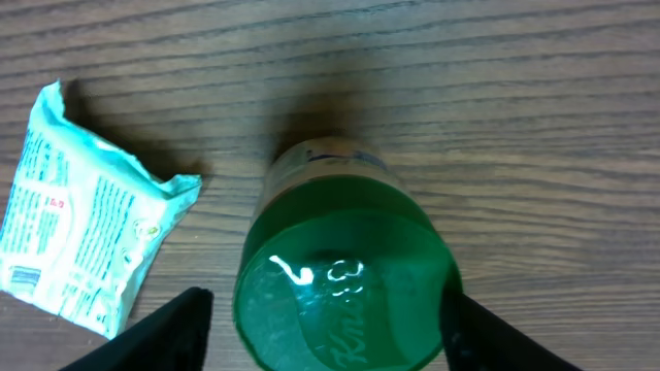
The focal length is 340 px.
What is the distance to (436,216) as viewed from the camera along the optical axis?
177 millimetres

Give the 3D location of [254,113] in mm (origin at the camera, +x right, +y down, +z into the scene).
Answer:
(-35, -33, 159)

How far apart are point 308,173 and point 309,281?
39 millimetres

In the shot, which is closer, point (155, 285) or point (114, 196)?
point (114, 196)

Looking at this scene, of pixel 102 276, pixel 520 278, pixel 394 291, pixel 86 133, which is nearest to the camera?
pixel 394 291

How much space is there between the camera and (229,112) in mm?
159

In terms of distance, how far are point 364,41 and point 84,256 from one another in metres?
0.168

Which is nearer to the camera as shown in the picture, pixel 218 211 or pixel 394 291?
pixel 394 291

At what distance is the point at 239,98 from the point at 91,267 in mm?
112

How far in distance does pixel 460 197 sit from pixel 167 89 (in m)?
0.153

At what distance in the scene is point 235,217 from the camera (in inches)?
7.04

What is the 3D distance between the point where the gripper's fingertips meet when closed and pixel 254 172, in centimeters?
9.2

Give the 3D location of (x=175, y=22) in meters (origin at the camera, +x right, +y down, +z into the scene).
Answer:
(-0.066, -0.071, 0.145)

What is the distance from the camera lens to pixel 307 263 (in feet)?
0.290

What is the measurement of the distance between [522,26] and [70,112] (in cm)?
21.2

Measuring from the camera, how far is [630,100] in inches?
6.10

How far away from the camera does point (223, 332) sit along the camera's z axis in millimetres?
207

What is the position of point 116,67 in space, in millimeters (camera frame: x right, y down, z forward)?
(-97, -54, 152)

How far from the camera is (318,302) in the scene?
0.092 m

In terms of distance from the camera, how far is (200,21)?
145mm

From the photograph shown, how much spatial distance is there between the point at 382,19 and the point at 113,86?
0.126 meters

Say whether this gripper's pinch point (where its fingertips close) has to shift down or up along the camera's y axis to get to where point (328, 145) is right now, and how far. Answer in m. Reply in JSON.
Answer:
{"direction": "up", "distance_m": 0.051}

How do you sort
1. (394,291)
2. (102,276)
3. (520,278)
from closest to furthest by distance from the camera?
(394,291)
(102,276)
(520,278)

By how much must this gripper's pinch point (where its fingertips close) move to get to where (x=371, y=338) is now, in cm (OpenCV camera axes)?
(1.3, 0.9, 0.1)

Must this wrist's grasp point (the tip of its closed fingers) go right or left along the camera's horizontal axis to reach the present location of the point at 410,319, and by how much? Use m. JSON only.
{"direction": "right", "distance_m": 0.024}

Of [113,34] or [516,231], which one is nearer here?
[113,34]

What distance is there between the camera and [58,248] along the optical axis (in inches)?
6.43
